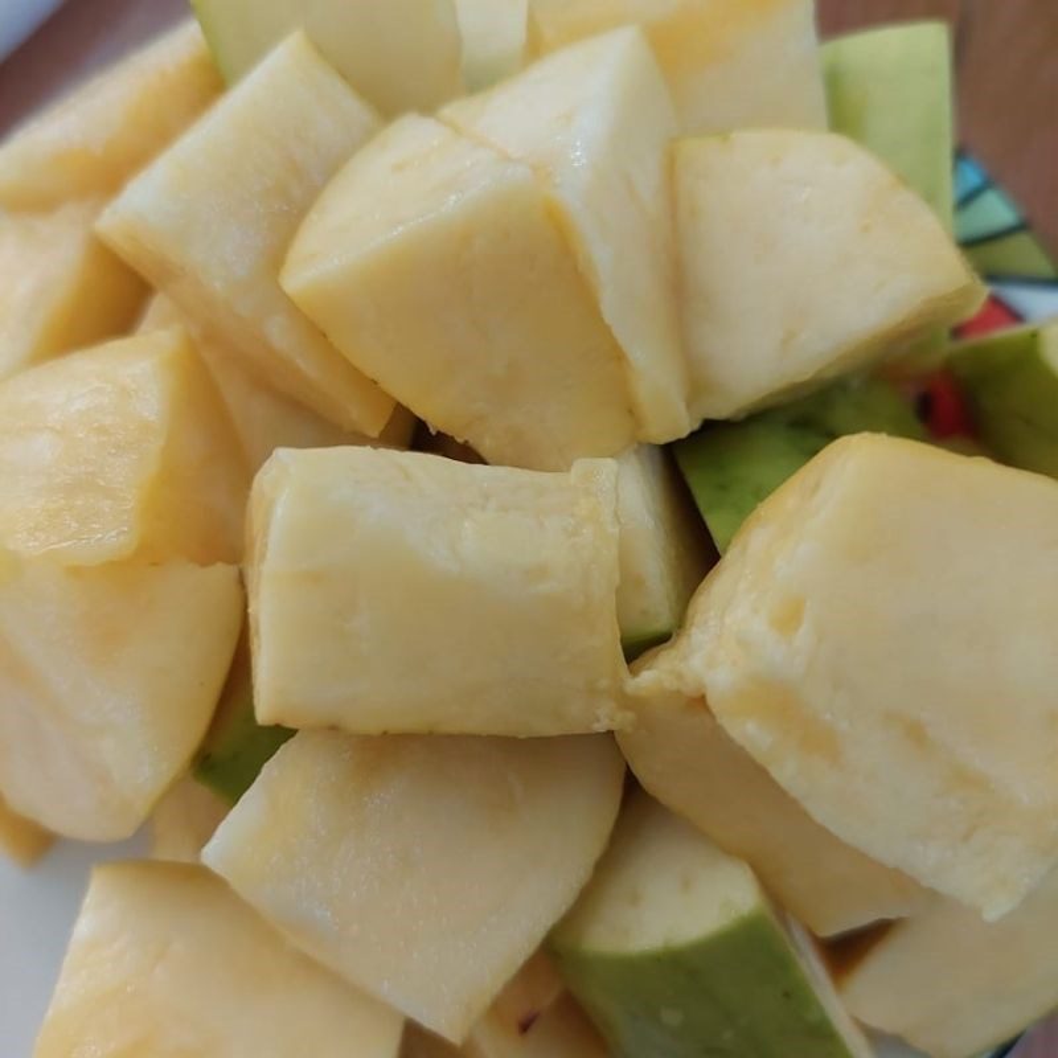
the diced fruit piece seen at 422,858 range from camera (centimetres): 14.0
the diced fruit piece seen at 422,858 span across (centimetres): 2.4
